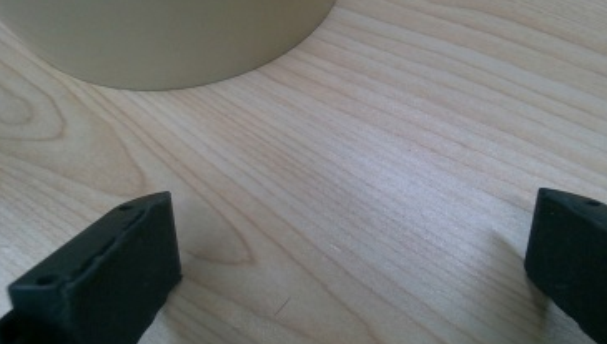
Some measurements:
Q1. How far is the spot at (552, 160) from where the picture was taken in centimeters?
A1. 10.8

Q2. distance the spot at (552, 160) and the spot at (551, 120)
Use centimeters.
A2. 1.5

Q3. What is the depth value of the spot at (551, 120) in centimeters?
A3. 11.4

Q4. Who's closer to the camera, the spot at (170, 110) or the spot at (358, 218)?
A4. spot at (358, 218)

